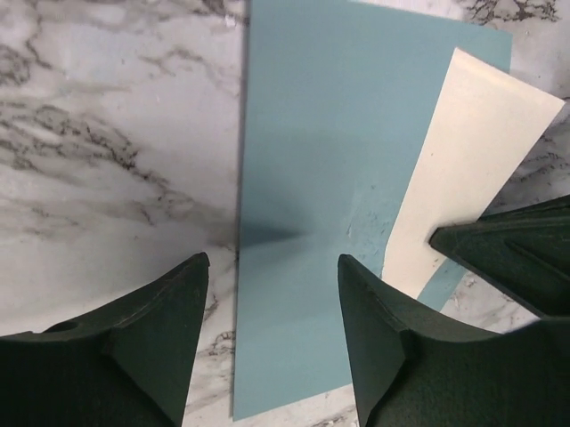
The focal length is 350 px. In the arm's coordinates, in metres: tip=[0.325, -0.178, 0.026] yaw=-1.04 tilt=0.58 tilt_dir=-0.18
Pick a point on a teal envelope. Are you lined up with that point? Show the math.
Teal envelope: pixel (345, 76)
Where the gripper would land: (260, 246)
Offset right in the picture: about 0.038 m
Offset up in the picture: about 0.072 m
Picture right, in the arm's axes = (cos(yaw), sin(yaw)) = (cos(-1.04), sin(-1.04)) = (0.506, -0.862)
Picture up, in the arm's axes = (-sin(yaw), cos(yaw)) = (0.862, 0.506)
Move = offset right * picture right + offset up * picture up = 0.038 * (0.506, -0.862) + 0.072 * (0.862, 0.506) = (0.081, 0.004) m
Target = tip + move = (0.325, -0.178) + (0.081, 0.004) = (0.406, -0.174) m
Distance to move = sqrt(0.081^2 + 0.004^2) = 0.081 m
Lined up (within 0.02 m)? 0.081 >= 0.02, so no
